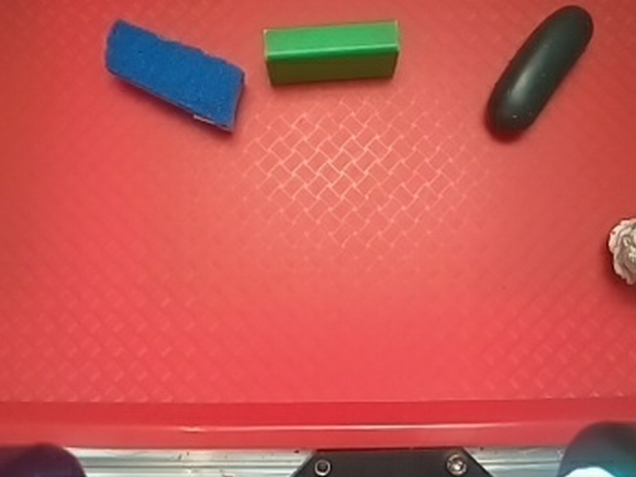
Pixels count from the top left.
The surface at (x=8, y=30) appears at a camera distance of 31 centimetres.
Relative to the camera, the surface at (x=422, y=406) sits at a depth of 28 centimetres.
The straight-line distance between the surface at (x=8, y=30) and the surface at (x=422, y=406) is 28 centimetres.
